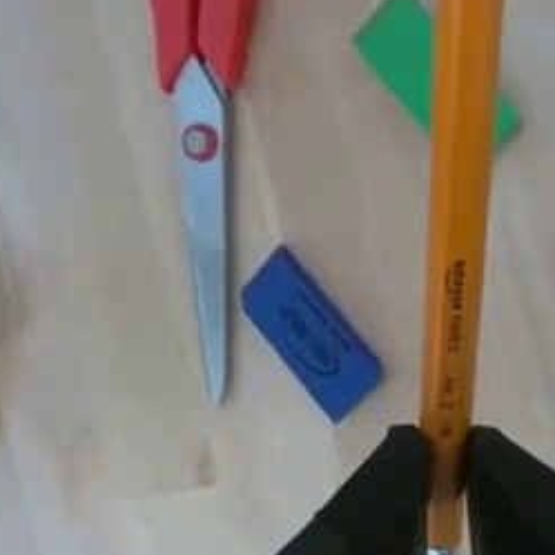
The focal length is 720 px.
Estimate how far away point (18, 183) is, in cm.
24.8
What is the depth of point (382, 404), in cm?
20.3
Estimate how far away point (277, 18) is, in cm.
19.9
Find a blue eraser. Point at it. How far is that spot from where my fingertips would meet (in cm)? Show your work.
Where the fingertips would meet: at (449, 462), depth ~ 11.0 cm
Blue eraser: at (290, 308), depth ~ 20.4 cm
Forward = object depth - fingertip depth = 20.4 - 11.0 = 9.4 cm
Right of the fingertips ~ -3.6 cm
Down from the fingertips ~ -2.7 cm
Total distance = sqrt(forward**2 + right**2 + down**2) = sqrt(9.4**2 + (-3.6)**2 + (-2.7)**2) = 10.4 cm
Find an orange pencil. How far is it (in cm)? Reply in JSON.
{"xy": [458, 18], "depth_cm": 7.8}
